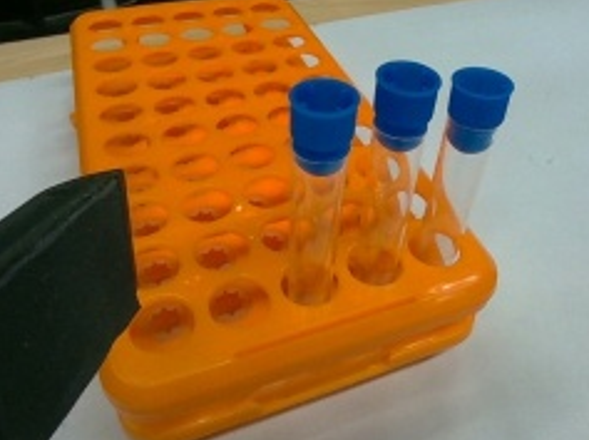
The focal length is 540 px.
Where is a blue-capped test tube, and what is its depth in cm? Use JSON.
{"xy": [480, 93], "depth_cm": 14.0}
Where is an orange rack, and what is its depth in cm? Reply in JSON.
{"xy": [227, 354], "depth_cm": 14.9}
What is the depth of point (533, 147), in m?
0.313
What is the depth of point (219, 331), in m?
0.154
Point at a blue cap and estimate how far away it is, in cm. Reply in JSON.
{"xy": [321, 98], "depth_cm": 12.6}
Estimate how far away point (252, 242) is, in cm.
18.0
